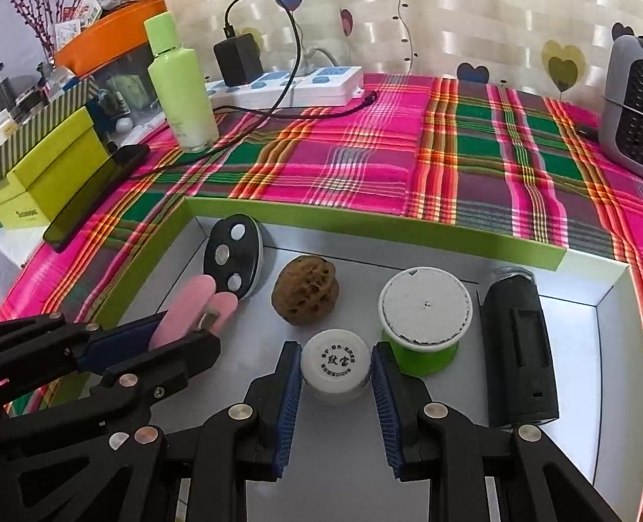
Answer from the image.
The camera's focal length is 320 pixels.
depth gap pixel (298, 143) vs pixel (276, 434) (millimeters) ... 180
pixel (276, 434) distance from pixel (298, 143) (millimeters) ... 230
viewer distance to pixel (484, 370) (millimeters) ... 113
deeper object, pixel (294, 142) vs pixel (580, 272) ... pixel (294, 142)
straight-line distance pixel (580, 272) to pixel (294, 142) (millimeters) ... 229
